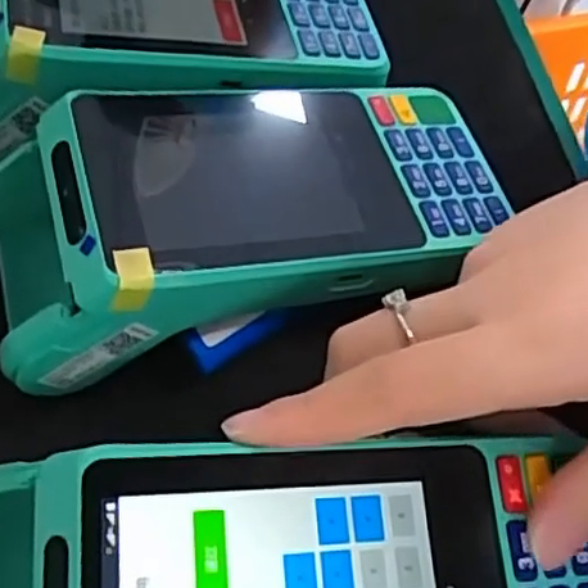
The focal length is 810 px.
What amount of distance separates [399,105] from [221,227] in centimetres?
9.1

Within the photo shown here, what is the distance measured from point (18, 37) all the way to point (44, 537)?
0.528 feet

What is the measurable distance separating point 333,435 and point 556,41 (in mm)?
758

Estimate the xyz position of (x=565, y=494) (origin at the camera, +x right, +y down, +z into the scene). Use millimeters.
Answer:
(66, 49, 201)

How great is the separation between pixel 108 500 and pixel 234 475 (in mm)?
30

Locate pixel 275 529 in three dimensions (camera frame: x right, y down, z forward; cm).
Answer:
(-0.5, 5.5, 19.2)

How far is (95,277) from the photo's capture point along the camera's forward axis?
0.716 feet

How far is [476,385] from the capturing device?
0.619 feet

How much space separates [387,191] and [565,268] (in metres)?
0.080

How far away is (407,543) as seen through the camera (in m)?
0.201

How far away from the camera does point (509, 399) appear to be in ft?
0.621

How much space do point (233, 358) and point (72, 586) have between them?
0.102 meters

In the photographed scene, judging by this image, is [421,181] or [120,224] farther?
[421,181]

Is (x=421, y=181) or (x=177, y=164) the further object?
(x=421, y=181)

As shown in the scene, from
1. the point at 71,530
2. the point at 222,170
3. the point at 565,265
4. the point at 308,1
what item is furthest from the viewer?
the point at 308,1

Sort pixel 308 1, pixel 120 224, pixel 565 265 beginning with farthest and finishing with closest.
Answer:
1. pixel 308 1
2. pixel 120 224
3. pixel 565 265

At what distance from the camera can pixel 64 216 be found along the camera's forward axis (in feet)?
0.752

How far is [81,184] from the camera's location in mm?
230

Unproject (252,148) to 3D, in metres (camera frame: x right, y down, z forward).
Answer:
(-0.014, -0.048, 0.261)

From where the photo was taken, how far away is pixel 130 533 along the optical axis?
0.595 ft

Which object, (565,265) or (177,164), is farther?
(177,164)

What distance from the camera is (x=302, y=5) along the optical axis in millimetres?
311

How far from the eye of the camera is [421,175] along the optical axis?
273 millimetres
